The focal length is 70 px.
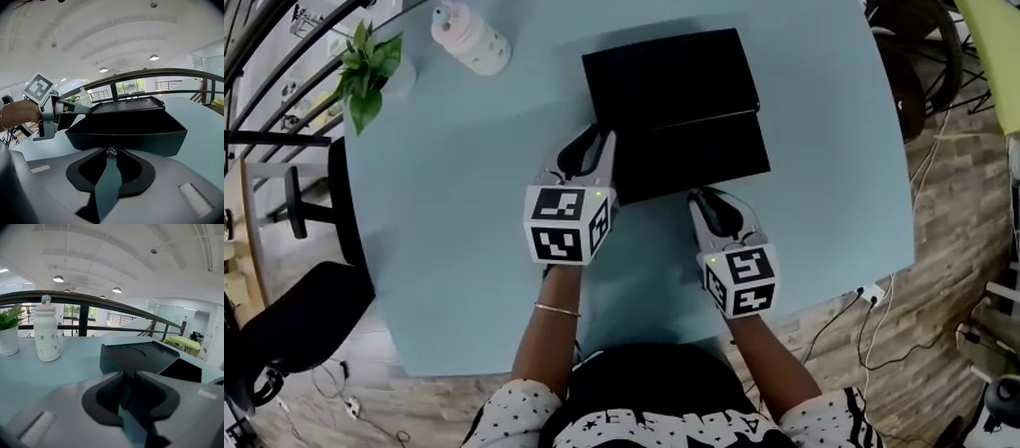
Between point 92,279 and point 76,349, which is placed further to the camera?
point 92,279

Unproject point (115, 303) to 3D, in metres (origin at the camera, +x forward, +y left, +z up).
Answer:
(0.575, -0.025, 0.271)

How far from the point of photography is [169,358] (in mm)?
154

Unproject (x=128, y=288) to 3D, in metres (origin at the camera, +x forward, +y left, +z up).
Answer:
(4.560, -1.073, 3.474)

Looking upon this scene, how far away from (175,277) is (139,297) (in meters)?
2.388

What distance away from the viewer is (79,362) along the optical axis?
23.7 cm

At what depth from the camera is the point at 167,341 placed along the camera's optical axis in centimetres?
114.3

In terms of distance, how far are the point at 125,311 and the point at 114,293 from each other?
21.530 ft

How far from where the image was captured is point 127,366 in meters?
0.129

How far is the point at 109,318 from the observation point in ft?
22.555

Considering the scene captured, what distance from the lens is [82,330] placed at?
0.566 m

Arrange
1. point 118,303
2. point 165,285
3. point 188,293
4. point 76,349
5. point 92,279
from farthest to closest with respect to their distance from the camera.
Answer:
point 92,279 > point 165,285 > point 188,293 > point 118,303 > point 76,349

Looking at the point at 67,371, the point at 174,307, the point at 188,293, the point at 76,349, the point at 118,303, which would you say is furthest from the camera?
the point at 174,307

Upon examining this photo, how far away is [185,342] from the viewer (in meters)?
0.905

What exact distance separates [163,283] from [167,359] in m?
4.121

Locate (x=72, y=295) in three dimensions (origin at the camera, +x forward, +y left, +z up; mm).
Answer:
(439, 276, 268)

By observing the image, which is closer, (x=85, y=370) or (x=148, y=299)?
(x=85, y=370)

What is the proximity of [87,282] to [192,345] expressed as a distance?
6.772 metres

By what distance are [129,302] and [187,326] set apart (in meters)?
4.085

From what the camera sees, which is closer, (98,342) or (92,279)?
(98,342)

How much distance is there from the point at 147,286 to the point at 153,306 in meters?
1.675

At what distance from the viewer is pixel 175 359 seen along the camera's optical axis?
146 millimetres

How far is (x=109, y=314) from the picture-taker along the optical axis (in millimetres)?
6964
